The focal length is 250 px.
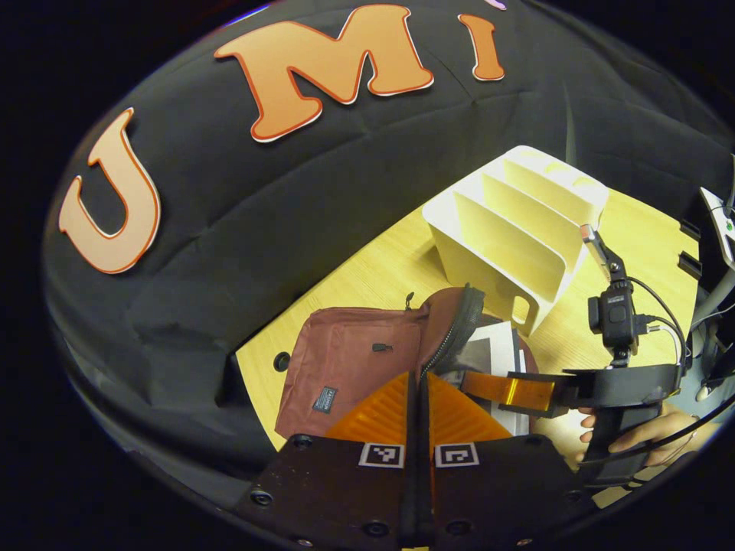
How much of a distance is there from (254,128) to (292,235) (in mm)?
249

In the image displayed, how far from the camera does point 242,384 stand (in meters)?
0.529

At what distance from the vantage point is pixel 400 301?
499 mm

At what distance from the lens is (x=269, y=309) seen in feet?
1.843

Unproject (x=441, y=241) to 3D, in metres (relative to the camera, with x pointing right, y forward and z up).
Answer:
(0.119, 0.383, 0.064)

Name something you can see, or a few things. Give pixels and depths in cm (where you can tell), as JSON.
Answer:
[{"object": "zipper", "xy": [452, 337]}, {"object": "shelf", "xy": [517, 222]}, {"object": "bag", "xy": [349, 360], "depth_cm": 36.3}, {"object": "held book", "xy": [491, 348]}, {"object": "table", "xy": [372, 267], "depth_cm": 59.0}]

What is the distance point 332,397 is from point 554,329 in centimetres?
38.7

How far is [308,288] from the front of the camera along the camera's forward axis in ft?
1.969

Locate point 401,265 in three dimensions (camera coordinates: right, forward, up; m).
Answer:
(0.078, 0.561, 0.025)

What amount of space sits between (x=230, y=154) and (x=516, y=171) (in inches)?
20.97

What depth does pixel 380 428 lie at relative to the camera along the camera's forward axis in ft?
0.267

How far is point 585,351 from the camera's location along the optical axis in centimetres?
26.2

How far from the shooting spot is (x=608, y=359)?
22.9cm

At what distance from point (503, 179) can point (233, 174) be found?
0.521m

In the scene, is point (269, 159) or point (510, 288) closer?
point (510, 288)

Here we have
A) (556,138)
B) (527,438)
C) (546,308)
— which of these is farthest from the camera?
(556,138)

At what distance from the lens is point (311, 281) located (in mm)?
588
